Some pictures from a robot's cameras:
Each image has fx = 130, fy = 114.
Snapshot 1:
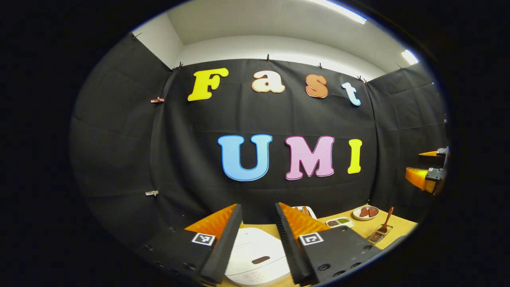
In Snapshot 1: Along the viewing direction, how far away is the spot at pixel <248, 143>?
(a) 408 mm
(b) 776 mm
b
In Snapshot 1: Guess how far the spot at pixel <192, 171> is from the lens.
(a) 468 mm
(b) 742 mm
b
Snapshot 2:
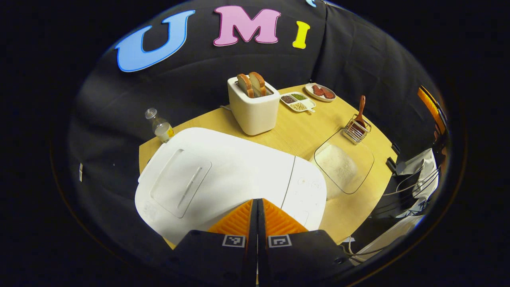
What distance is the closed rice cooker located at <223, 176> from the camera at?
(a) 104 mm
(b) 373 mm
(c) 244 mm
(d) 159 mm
d
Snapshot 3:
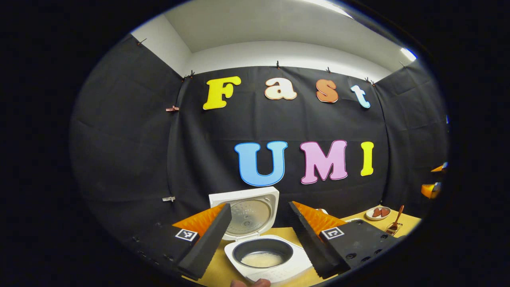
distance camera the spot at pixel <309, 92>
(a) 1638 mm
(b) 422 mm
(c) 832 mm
c
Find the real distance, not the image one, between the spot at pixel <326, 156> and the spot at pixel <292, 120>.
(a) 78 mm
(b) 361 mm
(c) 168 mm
b
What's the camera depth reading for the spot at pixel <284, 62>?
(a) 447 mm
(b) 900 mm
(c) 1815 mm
b
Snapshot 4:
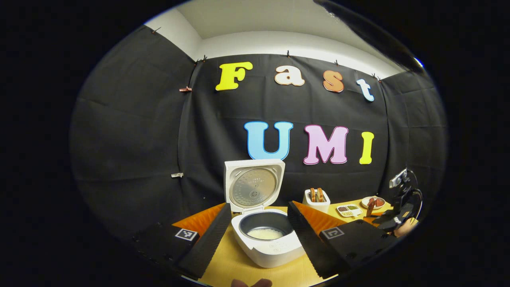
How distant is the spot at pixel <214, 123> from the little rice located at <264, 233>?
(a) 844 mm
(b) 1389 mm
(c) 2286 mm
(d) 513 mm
a
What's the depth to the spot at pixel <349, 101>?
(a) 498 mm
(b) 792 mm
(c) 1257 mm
b
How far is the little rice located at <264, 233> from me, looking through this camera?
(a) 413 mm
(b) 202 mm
a
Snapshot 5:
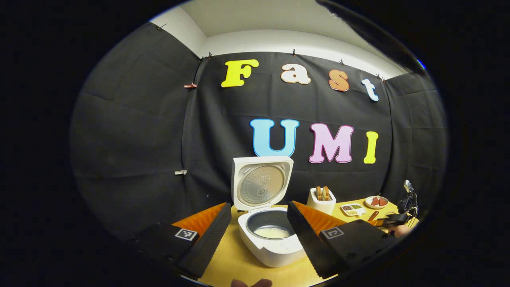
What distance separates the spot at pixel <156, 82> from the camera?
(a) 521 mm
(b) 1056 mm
a
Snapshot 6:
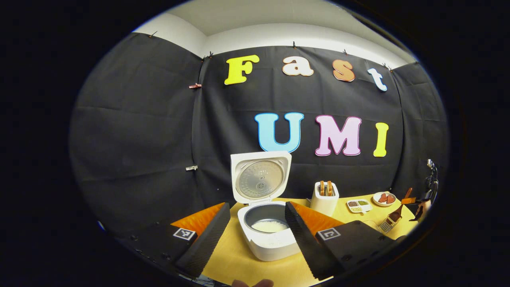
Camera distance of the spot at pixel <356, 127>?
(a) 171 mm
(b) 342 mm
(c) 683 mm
c
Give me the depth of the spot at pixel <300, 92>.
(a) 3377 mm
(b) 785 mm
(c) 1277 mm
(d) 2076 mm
b
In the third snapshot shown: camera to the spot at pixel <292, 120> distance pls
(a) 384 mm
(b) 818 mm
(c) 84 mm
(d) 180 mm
b
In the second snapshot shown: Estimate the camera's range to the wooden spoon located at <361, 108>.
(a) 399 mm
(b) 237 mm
a
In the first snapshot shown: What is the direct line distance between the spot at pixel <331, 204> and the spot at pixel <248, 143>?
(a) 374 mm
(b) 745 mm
b
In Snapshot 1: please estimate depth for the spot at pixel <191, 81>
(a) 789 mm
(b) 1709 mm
a
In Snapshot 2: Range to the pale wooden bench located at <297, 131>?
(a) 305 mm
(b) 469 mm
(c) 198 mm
b
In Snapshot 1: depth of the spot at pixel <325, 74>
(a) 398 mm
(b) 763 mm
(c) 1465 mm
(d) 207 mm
b
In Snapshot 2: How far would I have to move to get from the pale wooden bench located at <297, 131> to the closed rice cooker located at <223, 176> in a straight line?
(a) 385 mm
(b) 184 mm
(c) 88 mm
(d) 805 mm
a
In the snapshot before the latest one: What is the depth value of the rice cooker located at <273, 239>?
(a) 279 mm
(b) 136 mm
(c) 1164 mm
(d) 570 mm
a
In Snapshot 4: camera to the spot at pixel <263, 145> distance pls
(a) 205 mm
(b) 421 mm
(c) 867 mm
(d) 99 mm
c
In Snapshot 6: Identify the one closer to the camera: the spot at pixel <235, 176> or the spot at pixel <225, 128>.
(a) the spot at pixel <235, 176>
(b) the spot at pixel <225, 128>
a
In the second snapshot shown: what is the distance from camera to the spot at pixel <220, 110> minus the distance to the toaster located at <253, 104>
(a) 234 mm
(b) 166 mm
a
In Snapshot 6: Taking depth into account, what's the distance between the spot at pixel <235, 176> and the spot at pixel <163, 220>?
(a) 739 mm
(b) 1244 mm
a
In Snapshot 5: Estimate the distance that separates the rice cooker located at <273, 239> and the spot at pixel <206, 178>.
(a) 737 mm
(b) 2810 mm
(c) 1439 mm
a
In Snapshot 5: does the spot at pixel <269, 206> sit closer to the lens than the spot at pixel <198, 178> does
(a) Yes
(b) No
a
